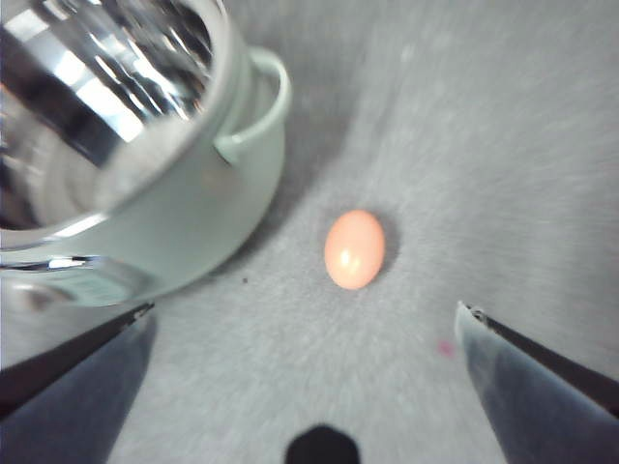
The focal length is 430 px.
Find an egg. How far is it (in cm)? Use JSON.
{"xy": [354, 249], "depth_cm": 30.2}
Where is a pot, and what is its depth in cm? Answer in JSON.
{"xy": [125, 145], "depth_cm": 40.0}
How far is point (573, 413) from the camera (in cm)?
8.6
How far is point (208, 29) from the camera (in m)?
0.289
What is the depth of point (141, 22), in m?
0.330
